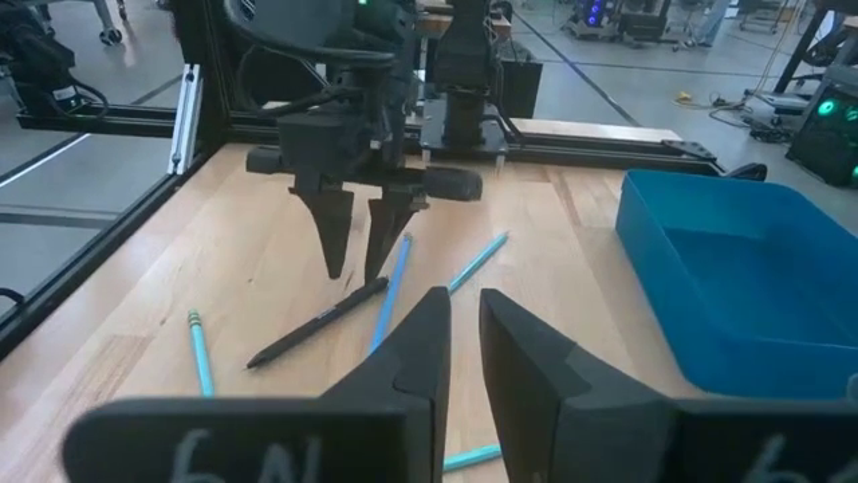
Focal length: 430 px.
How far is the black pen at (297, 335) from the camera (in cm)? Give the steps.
Actual size ≈ 13.7 cm
Opposite edges: (247, 368), (386, 279)
Size in pixels = √((386 − 247)² + (368 − 279)²) = 165 px
Distance from the camera = focal length × actual size / size in pixels = 430 × 13.7 / 165 = 35.7 cm
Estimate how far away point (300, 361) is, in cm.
32.4
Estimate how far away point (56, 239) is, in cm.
182.4
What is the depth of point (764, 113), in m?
3.385
